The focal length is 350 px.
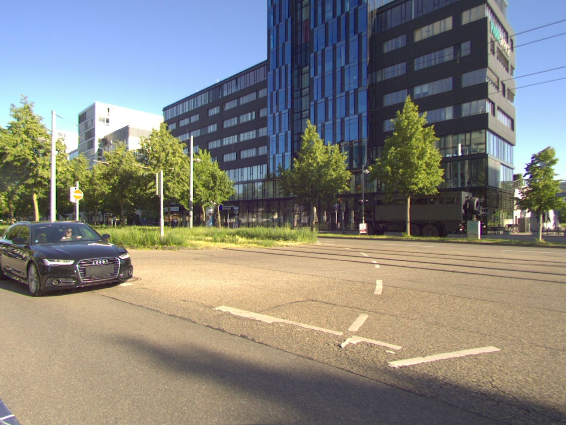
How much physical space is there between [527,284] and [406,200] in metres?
25.5

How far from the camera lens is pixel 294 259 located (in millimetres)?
12194

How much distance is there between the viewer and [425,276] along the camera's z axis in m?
8.74

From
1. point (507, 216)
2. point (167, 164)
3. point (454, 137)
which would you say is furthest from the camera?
point (507, 216)

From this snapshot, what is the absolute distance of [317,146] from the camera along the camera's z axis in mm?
35391

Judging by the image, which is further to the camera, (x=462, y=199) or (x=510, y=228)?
(x=510, y=228)

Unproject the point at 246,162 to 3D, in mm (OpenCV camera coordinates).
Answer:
(-6746, -8842, 63894)

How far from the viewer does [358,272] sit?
9.57 m

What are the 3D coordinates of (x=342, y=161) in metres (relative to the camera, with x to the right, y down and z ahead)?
(5.96, -5.00, 36.29)

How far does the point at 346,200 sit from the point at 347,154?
19.2 meters

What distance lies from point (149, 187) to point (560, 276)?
31.5m

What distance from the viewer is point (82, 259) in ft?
23.7

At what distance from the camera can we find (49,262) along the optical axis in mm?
6803

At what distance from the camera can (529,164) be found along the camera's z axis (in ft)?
82.0

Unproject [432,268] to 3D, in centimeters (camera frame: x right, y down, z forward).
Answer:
(406, 149, 999)

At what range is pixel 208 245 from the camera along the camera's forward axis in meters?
18.2

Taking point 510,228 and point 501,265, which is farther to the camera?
point 510,228

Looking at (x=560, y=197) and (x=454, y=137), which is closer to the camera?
(x=560, y=197)

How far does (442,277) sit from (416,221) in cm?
2447

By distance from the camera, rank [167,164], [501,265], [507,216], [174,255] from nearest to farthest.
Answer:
[501,265] → [174,255] → [167,164] → [507,216]

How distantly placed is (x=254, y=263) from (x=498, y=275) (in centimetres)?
670

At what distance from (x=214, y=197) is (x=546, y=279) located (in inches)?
916

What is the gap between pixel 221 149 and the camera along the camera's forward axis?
228 ft
